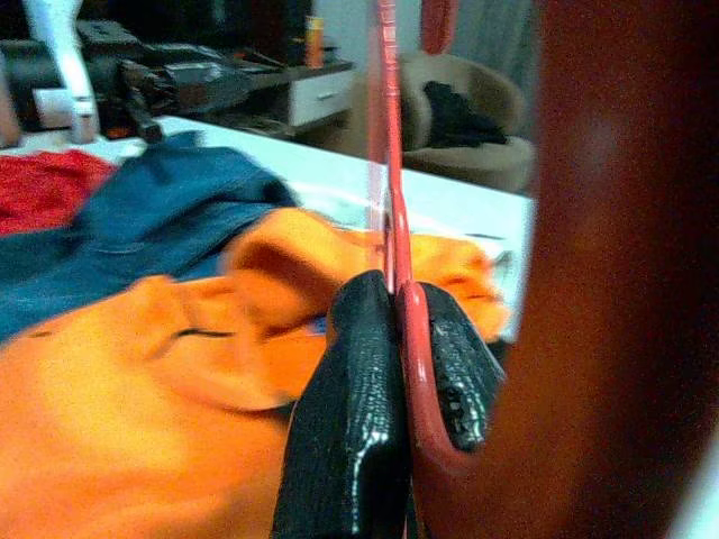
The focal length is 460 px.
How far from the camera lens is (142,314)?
234 millimetres

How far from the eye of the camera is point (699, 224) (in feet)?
0.16

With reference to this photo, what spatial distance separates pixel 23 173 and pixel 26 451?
408 millimetres

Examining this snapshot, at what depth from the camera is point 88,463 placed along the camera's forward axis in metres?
0.18

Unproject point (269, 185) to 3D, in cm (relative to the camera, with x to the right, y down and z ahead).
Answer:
(-6.8, -6.4, 36.6)

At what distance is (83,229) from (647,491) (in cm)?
34.5

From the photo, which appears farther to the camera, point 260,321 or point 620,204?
point 260,321

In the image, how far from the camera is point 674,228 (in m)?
0.05

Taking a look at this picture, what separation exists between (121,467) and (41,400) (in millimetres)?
50

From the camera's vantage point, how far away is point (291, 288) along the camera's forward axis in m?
0.22

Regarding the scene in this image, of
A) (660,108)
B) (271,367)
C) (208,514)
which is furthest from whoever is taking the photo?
(271,367)

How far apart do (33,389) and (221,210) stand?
0.527 ft

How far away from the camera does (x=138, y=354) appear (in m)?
0.21

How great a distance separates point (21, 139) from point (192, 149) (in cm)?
10.4

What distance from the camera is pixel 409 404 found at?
61 mm

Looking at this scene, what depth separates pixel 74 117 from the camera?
0.838ft

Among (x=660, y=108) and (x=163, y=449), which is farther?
(x=163, y=449)

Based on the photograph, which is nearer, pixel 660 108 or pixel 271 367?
pixel 660 108

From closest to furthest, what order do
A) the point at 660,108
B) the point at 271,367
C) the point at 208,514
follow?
1. the point at 660,108
2. the point at 208,514
3. the point at 271,367

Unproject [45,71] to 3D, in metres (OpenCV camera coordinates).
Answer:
(-0.173, -0.109, 0.256)

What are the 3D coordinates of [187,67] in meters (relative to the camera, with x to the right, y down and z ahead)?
(-0.108, -0.129, 0.295)

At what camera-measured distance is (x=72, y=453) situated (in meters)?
0.18

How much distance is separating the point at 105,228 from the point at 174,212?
1.82 inches
